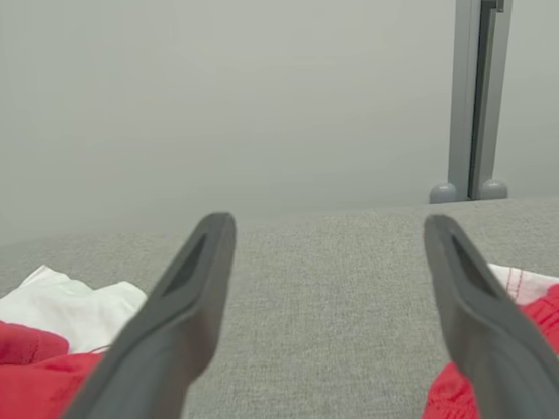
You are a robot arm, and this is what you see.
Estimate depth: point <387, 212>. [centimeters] 39.4cm, roughly.
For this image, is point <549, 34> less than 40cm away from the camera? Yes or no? no
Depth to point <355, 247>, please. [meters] It's 0.349m away.
